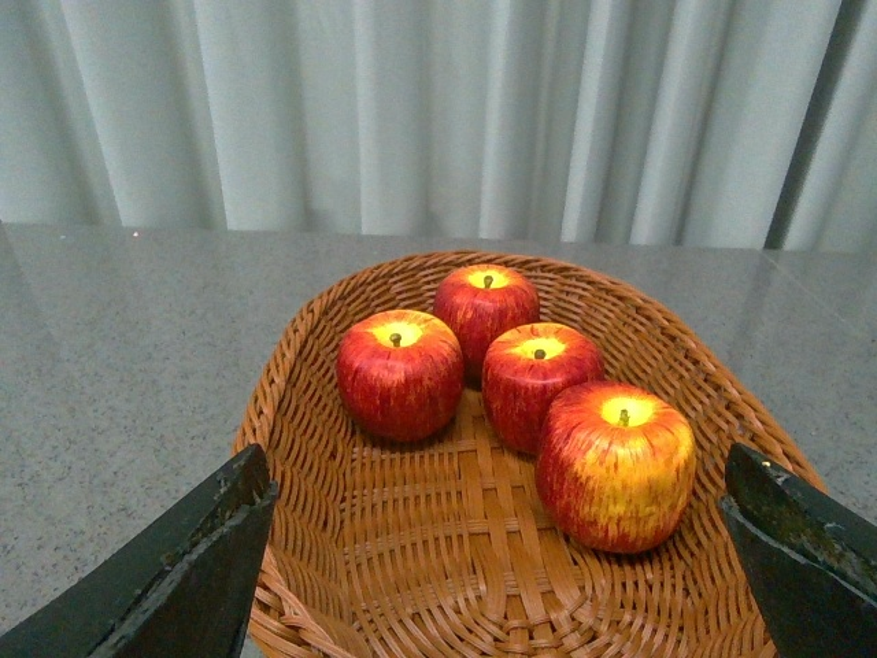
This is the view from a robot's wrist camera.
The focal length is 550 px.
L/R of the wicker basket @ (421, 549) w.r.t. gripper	left
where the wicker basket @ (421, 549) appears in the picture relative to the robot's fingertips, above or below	below
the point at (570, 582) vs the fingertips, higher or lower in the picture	lower
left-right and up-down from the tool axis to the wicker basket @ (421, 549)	left by 1.6 centimetres and down by 13.7 centimetres
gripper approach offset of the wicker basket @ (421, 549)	8.9 centimetres
